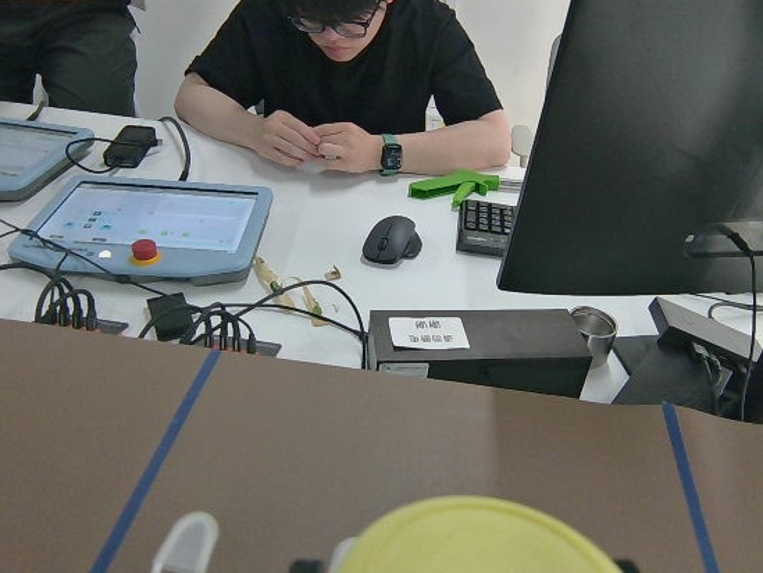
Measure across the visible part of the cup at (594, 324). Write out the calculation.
Actual size ≈ 6.1 cm
Edges: (588, 307), (607, 354)
Size in pixels = √((607 − 588)² + (354 − 307)²) = 51 px
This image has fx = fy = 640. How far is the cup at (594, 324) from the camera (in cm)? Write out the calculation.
Depth = focal length × actual size / size in pixels = 640 × 6.1 / 51 = 76.5 cm
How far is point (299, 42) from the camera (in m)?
1.166
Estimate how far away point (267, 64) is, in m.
1.195
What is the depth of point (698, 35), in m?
0.496
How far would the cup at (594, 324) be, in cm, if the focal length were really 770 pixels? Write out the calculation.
Depth = focal length × actual size / size in pixels = 770 × 6.1 / 51 = 92.1 cm
